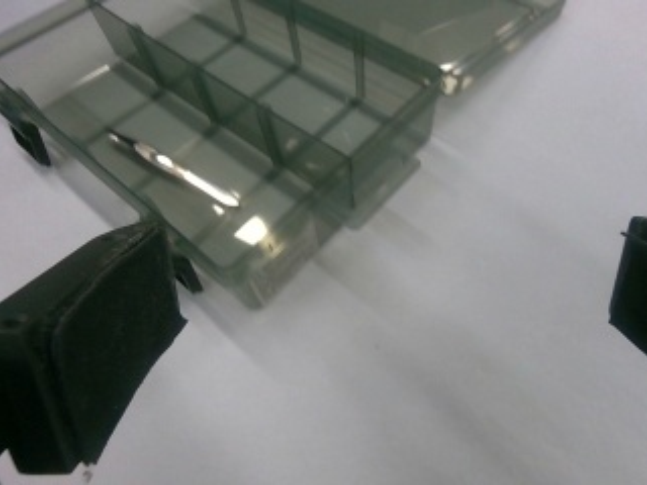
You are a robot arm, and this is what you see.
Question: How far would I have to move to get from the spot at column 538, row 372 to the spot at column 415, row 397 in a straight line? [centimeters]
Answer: Approximately 4.8 cm.

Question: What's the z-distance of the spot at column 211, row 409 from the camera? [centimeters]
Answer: Approximately 17.0 cm.

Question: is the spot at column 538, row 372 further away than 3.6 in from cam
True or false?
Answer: True.

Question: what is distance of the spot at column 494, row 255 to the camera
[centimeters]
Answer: Approximately 18.7 cm.

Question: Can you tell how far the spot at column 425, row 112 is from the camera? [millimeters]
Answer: Approximately 196 mm.

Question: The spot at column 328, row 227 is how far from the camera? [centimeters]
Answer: Approximately 19.4 cm.

